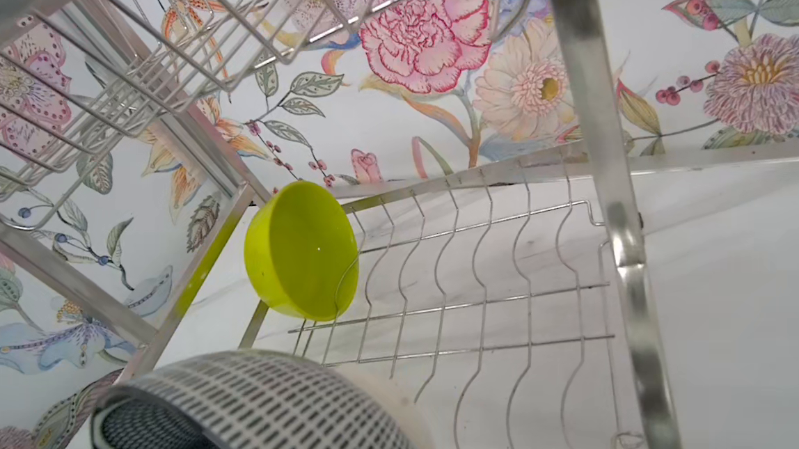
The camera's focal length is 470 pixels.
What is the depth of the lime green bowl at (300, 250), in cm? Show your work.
Actual span ≈ 10.7 cm
Edges: (301, 182), (301, 317)
Apparent span = 317 − 182 = 135 px
Depth = focal length × actual span ÷ apparent span = 470 × 10.7 ÷ 135 = 37.3 cm
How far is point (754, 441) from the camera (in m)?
0.261
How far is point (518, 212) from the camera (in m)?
0.469
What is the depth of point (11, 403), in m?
0.568
